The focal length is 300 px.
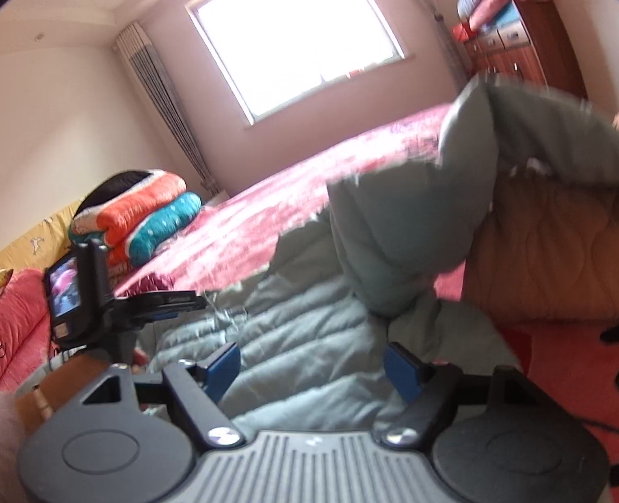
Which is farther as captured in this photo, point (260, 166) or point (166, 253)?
point (260, 166)

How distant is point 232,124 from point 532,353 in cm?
246.5

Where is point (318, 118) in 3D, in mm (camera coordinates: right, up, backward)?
(62, 1008, -2155)

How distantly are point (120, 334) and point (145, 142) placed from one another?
237.9 cm

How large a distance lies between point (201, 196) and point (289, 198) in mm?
1801

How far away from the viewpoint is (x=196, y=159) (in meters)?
2.27

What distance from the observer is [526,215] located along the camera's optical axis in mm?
151

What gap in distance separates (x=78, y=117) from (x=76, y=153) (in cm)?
31.6

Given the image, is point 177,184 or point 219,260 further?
point 177,184

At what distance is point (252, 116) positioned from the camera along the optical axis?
2.21 m

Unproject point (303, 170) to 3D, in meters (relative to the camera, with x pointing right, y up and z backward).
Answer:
(-0.025, 0.308, -1.135)

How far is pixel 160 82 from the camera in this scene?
1960 millimetres

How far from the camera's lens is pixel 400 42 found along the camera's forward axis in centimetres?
179.1

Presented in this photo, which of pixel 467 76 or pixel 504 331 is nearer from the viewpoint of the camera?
pixel 504 331

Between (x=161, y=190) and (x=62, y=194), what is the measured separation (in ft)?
2.11

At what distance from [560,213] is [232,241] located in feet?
2.14

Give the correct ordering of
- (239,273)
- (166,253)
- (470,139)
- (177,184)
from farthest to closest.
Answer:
(177,184) > (166,253) > (239,273) > (470,139)

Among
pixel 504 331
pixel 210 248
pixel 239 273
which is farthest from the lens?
pixel 210 248

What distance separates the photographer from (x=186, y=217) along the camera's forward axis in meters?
1.44

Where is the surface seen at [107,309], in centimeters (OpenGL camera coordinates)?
(-16.9, -4.4, -20.9)

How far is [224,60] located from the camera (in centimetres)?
203.6

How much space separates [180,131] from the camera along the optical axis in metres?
2.16

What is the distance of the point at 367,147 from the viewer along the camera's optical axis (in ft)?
3.13
